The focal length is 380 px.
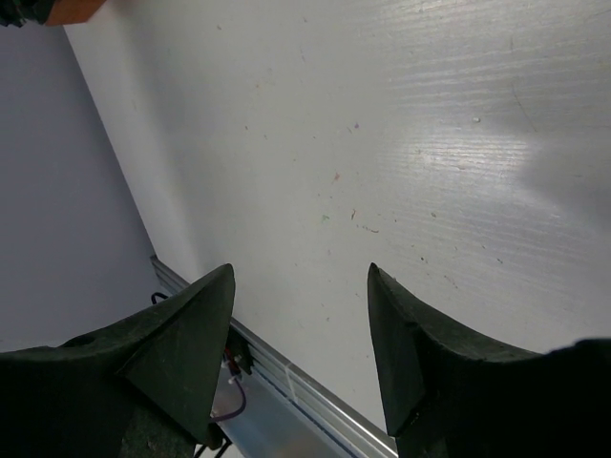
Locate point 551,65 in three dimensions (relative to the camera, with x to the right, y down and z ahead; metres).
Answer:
(0.087, -0.059, 0.135)

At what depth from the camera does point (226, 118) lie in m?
0.329

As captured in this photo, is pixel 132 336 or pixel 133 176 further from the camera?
pixel 133 176

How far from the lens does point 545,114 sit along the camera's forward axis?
14.3 centimetres

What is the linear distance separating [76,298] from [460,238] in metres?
0.787

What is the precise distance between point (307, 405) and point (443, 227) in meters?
0.349

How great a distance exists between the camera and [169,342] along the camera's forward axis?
8.3 cm

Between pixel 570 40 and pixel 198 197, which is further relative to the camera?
pixel 198 197

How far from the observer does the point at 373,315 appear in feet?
0.431

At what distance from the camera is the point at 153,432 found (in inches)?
3.05

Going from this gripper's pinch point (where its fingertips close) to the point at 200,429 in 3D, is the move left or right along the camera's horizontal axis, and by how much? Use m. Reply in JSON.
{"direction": "left", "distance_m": 0.026}

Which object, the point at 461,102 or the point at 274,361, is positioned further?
the point at 274,361

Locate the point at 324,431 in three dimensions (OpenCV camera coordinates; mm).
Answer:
(13, 250, 455)

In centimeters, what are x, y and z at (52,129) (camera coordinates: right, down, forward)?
(-46.2, -17.4, 65.9)

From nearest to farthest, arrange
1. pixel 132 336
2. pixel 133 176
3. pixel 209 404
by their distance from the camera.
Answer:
1. pixel 132 336
2. pixel 209 404
3. pixel 133 176

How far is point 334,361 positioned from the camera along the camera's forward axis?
362 mm

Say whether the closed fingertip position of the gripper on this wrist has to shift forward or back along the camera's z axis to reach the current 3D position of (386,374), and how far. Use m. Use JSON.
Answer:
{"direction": "back", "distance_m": 0.040}

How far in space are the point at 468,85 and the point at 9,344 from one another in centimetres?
86.5

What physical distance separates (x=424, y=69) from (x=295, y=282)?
235 millimetres

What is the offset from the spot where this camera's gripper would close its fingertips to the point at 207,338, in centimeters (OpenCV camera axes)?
(-2.6, 1.4, -3.9)

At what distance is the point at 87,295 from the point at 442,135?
2.615 feet

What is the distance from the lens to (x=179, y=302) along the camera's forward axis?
0.101m

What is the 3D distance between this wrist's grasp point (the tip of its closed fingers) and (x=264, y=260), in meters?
0.245

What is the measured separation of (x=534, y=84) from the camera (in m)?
0.141

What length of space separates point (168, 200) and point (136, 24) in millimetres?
248

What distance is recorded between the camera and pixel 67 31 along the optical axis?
611 millimetres

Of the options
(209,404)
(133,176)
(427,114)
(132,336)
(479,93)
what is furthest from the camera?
(133,176)
